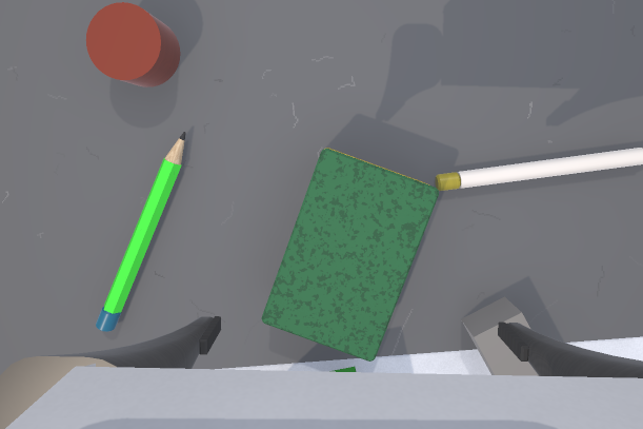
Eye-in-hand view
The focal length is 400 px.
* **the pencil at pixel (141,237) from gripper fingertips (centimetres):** 14.3
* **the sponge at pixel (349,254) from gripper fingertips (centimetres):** 7.3
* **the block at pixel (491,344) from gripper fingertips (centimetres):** 11.8
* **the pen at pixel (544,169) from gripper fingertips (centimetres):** 14.1
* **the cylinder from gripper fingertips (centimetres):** 16.1
